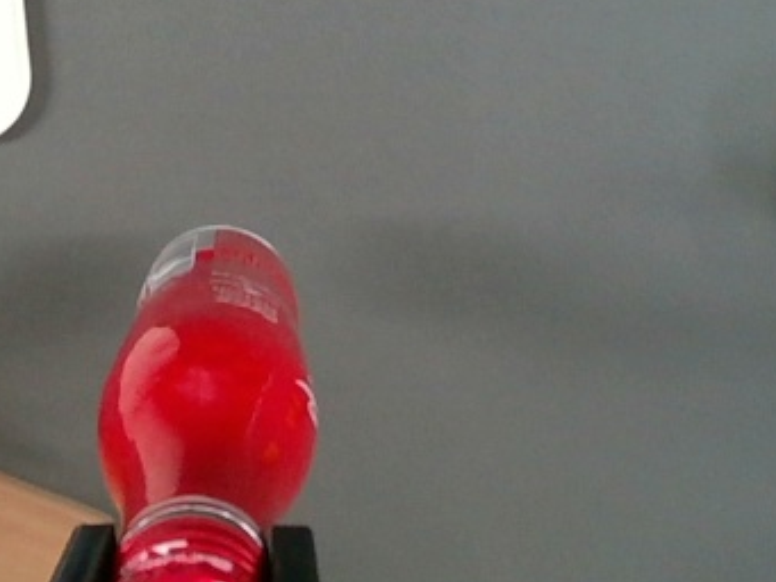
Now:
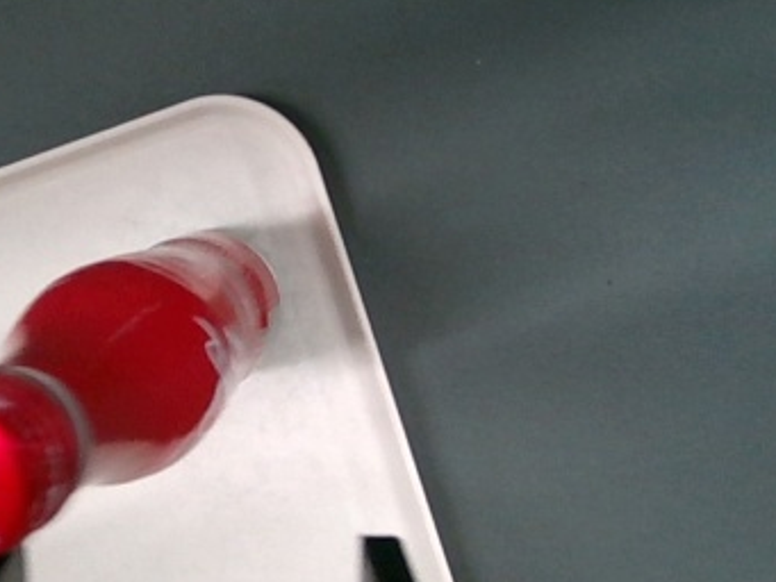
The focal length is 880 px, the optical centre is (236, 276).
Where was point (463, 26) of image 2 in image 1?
out of view
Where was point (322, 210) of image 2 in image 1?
out of view
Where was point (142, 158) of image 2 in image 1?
out of view
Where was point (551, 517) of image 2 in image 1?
out of view
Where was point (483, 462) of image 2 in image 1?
out of view
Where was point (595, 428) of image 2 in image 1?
out of view
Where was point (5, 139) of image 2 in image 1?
out of view
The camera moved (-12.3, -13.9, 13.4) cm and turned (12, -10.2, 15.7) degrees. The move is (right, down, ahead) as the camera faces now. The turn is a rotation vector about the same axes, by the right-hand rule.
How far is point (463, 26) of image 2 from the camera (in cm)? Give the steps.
Same point in image 1: out of view, so can't triangulate
Depth ≈ 29.1 cm
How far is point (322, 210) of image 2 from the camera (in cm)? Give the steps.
Same point in image 1: out of view, so can't triangulate
Depth ≈ 30.3 cm
